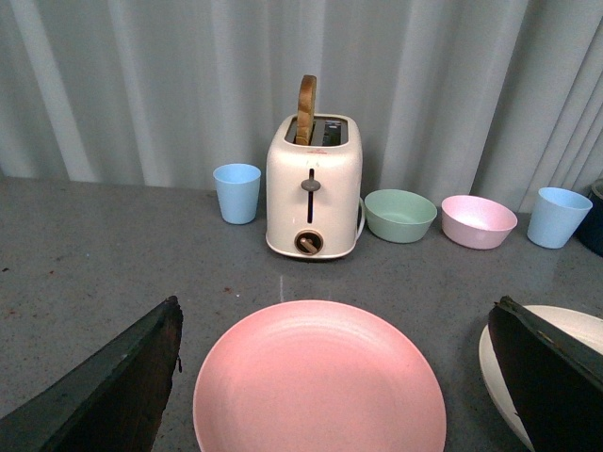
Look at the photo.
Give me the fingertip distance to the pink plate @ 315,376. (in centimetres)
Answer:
approx. 31.9 centimetres
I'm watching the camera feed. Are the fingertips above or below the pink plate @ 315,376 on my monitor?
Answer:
above
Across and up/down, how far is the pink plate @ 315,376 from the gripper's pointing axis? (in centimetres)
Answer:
0.6 centimetres to the right; 25.8 centimetres down
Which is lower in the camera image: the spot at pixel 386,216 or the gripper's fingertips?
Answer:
the gripper's fingertips
